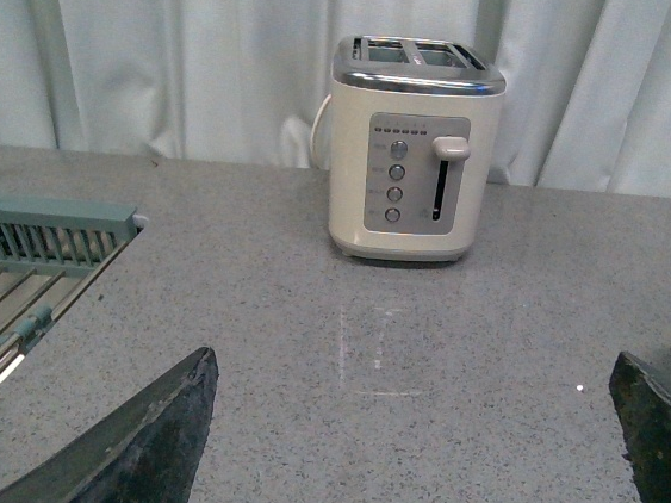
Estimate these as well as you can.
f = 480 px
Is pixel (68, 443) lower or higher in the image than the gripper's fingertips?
lower
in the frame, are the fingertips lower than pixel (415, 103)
yes
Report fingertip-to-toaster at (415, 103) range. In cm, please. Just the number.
33.2
